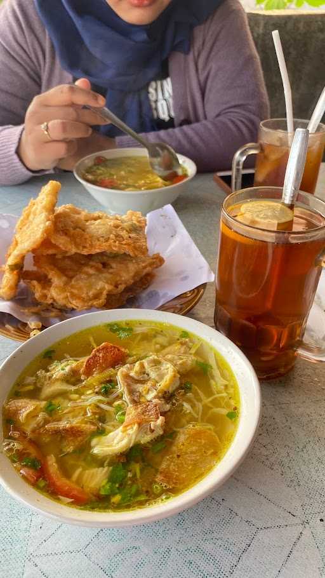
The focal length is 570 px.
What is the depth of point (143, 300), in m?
0.515
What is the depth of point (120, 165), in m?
0.708
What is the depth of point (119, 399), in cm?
39.3
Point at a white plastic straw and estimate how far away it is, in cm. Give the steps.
Pixel: (284, 79)
Edge pixels: (275, 30), (292, 131)
Apparent span = sqrt((292 - 275)^2 + (131 - 30)^2) = 102 px
Actual span ≈ 10.6 cm
Depth = focal length * actual span / apparent span = 570 * 10.6 / 102 = 59.2 cm
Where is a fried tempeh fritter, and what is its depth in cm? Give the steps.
Pixel: (87, 278)
Edge pixels: (29, 284), (162, 263)
Apparent span = sqrt((162 - 29)^2 + (284 - 263)^2) = 135 px
Actual span ≈ 11.8 cm
Depth = focal length * actual span / apparent span = 570 * 11.8 / 135 = 49.8 cm
